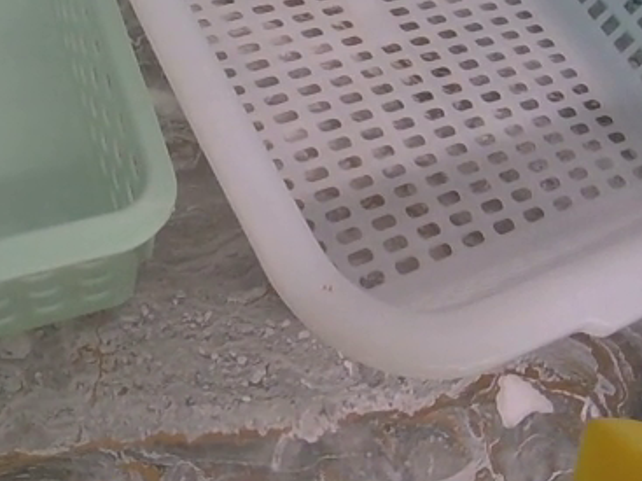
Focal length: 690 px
- How far away from the viewer does the spot at <347, 76> sit?
A: 122.8 cm B: 76.6 cm C: 29.8 cm D: 47.8 cm
- C
- I want to know how far the spot at <466, 362> is from the camera.
A: 54.4 cm B: 14.5 cm C: 28.1 cm D: 105.1 cm
- B
- What distance separates the spot at <286, 452> from the camera?
A: 8.3 cm B: 13.8 cm C: 38.8 cm D: 23.2 cm
- D
- The spot at <560, 35> and the spot at <56, 331>: which is further from the camera?
A: the spot at <56, 331> B: the spot at <560, 35>
- B
- Please tell me the depth of the spot at <242, 327> as seen from the camera.
A: 46.0 cm B: 24.6 cm
- B
- How far is the spot at <212, 394> from me, looking through this camera?
A: 101.0 cm B: 48.5 cm C: 11.2 cm D: 23.3 cm
- D
